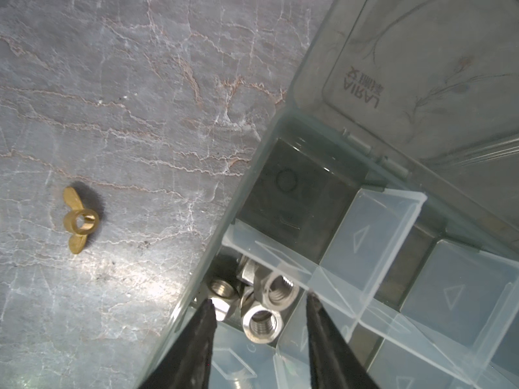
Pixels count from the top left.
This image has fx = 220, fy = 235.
Moving leftward in the image from the hex nut near x=222, y=292, is the gripper heading toward or away from the brass wing nut near x=81, y=220?
toward
In a mirrored copy of the camera image, which side of the brass wing nut near x=81, y=220 would the silver nut near x=275, y=290 appear on: left or right?
left
